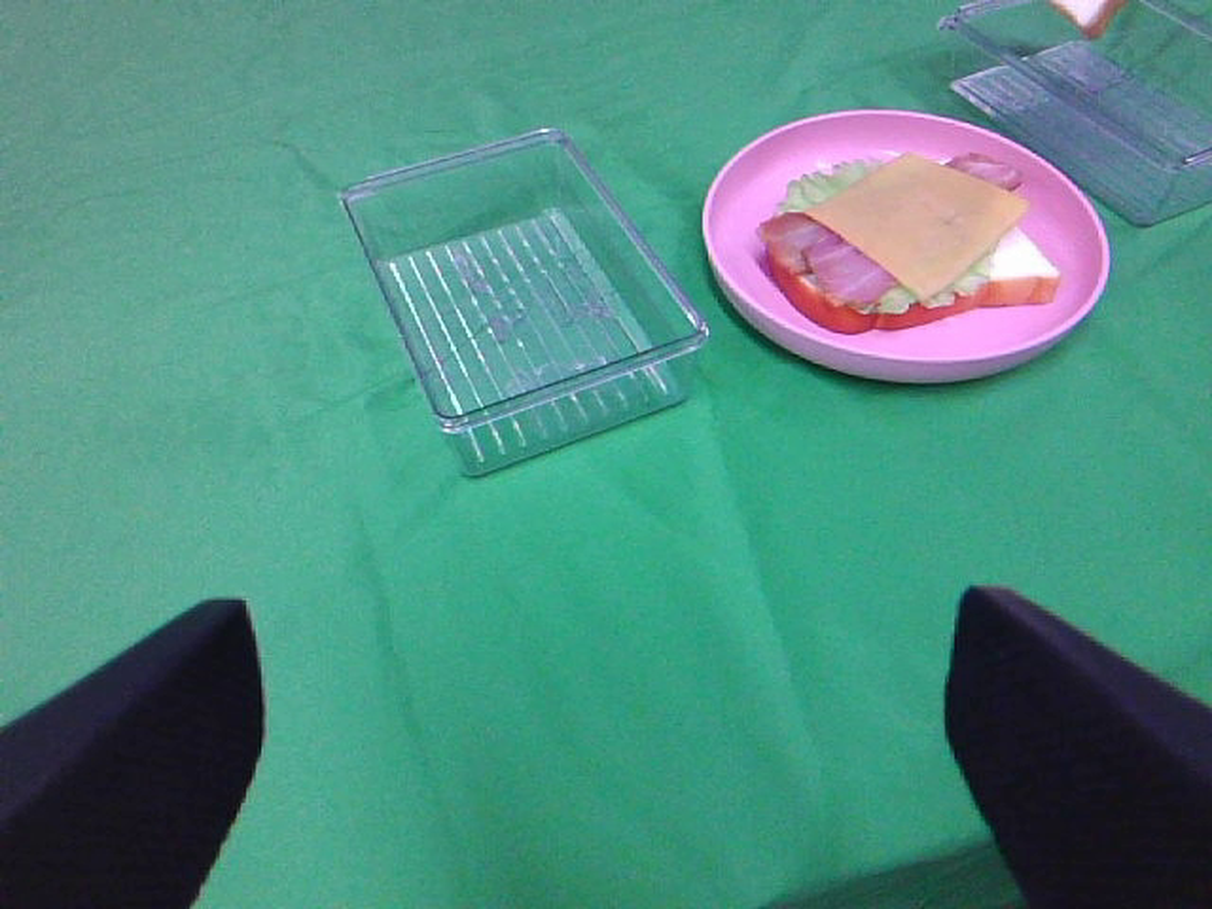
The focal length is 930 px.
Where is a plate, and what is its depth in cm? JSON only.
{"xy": [981, 341], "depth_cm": 47.9}
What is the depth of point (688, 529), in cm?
41.9
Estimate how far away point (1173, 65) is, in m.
0.63
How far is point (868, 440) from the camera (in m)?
0.45
